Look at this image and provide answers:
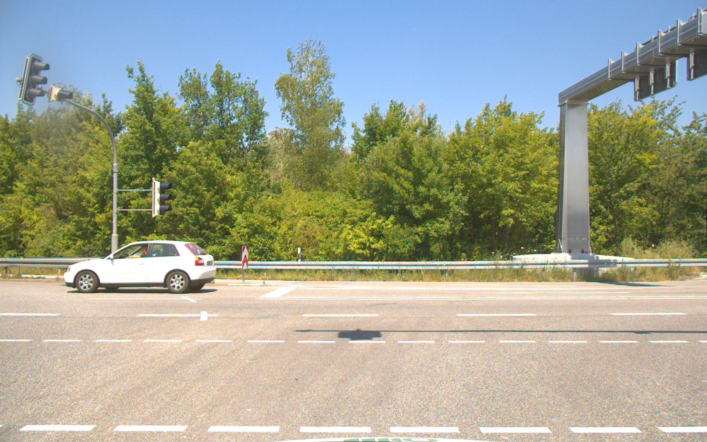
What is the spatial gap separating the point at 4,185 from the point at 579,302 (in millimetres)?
37608

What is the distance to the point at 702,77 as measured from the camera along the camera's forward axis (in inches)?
768

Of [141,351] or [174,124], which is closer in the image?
[141,351]

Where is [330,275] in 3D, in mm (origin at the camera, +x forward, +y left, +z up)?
(25923, 1239, -2400)

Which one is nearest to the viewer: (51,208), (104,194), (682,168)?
(104,194)

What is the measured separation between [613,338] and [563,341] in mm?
870

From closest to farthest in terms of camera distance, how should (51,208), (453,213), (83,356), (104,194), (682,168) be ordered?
(83,356) → (453,213) → (104,194) → (682,168) → (51,208)

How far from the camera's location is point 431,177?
2618 cm

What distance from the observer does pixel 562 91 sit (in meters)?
27.4

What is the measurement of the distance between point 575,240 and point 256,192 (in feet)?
53.8

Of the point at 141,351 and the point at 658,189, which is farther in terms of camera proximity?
the point at 658,189

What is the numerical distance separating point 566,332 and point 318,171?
31009 millimetres

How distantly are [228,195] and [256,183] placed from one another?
1512 mm

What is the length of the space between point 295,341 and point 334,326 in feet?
4.99

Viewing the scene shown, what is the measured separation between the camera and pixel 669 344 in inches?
310

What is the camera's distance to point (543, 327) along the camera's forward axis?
371 inches

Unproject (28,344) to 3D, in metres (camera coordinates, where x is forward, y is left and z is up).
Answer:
(7.92, 4.40, -1.61)

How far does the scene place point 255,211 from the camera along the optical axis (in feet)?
96.2

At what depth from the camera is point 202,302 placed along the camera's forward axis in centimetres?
1395

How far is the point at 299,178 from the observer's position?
38156mm

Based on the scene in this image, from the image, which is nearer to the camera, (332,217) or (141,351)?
(141,351)

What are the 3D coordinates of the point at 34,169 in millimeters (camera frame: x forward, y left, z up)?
(37689, 20589, 2919)

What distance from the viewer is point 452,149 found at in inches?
1062
